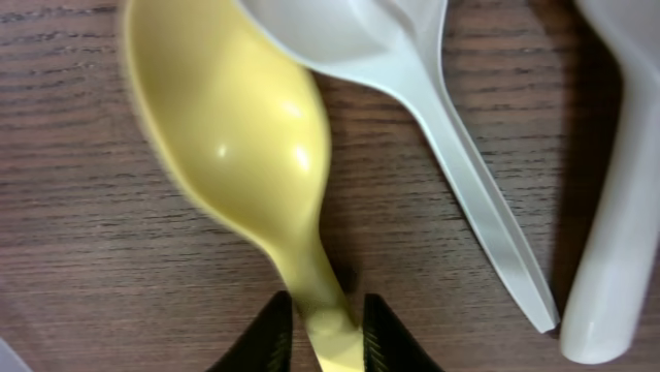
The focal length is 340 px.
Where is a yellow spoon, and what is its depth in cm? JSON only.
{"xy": [230, 106], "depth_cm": 7.0}
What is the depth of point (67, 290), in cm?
10.0
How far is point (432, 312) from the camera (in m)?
0.110
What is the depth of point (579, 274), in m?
0.100
